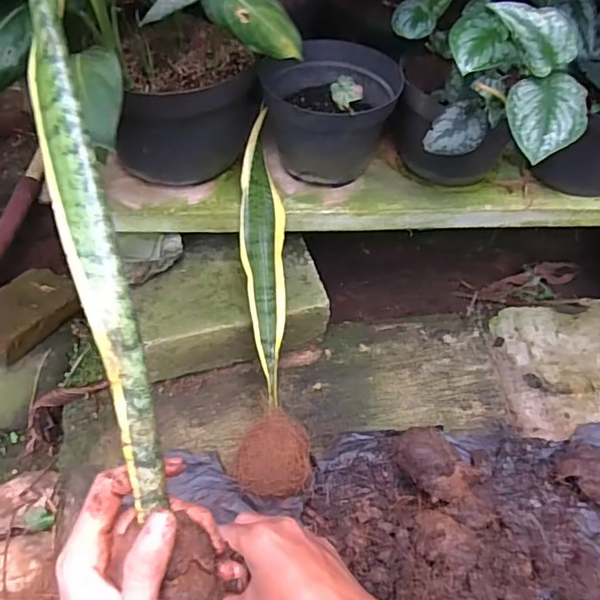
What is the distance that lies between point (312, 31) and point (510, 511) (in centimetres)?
73.2

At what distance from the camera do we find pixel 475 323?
0.783 metres

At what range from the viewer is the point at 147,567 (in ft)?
0.795

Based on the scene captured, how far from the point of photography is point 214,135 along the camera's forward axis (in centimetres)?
65.4

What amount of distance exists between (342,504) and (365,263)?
46.4cm

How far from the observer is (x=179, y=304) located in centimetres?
68.3

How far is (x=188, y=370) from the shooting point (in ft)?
2.269

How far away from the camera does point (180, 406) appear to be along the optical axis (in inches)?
26.27

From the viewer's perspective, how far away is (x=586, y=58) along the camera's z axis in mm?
699

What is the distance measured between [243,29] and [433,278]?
21.93 inches

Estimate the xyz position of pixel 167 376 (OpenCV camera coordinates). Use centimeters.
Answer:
(-16.8, 9.6, 67.6)

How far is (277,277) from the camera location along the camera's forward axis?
25.16 inches

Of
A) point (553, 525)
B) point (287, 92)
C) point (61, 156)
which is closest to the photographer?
point (61, 156)

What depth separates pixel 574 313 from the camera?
0.796 metres

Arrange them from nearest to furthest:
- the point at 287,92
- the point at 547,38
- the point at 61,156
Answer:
the point at 61,156 < the point at 547,38 < the point at 287,92

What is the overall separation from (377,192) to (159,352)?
346 millimetres

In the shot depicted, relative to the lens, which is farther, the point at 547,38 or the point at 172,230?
the point at 172,230

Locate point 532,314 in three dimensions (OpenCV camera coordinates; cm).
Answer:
(34.4, 2.2, 78.9)

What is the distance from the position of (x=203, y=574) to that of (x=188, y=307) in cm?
43.8

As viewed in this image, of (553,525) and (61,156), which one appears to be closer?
(61,156)

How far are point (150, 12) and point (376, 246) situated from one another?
526mm

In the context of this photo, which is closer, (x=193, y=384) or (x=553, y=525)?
(x=553, y=525)

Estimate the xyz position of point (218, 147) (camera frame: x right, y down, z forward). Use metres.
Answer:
(-0.103, -0.193, 0.679)
